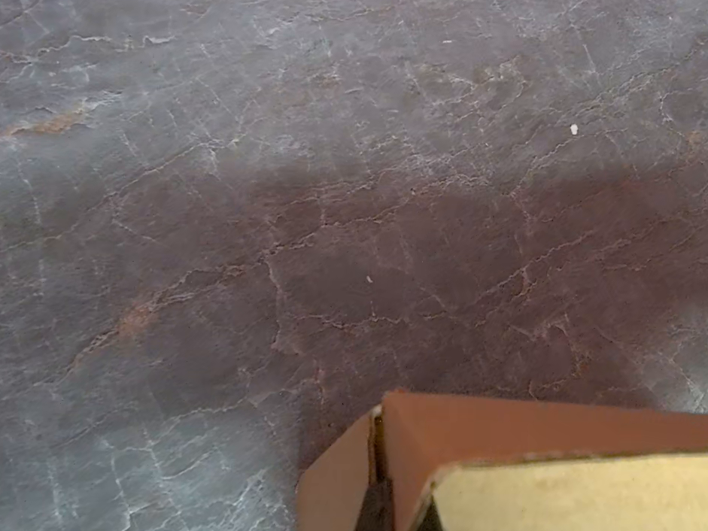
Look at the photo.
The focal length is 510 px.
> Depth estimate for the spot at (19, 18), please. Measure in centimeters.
26.8 centimeters
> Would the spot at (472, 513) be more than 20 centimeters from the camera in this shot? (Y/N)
N
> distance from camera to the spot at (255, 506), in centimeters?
22.6 centimeters
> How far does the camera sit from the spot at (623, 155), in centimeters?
31.7 centimeters
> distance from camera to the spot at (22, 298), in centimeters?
23.3 centimeters
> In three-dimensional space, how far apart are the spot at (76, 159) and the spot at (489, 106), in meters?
0.229 meters
